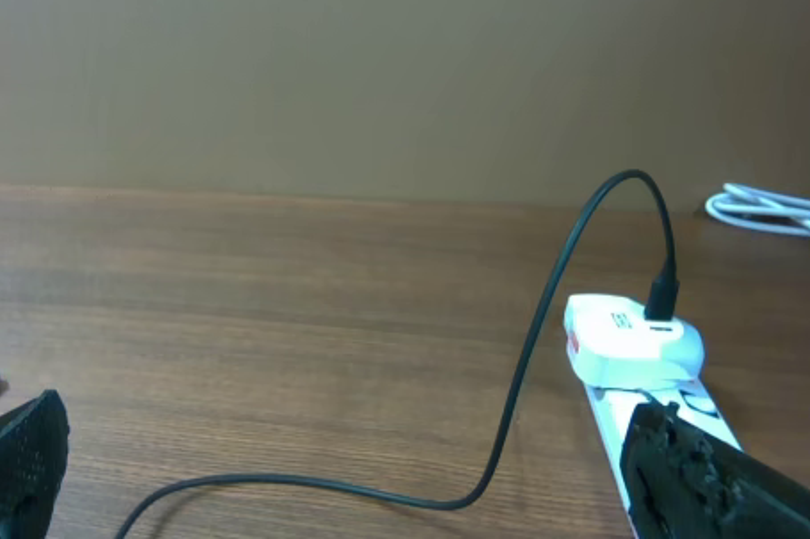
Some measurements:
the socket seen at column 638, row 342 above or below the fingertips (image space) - above
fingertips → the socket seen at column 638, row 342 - 28.5 cm
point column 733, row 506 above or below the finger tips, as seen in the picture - below
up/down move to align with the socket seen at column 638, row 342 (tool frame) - 12.8 cm down
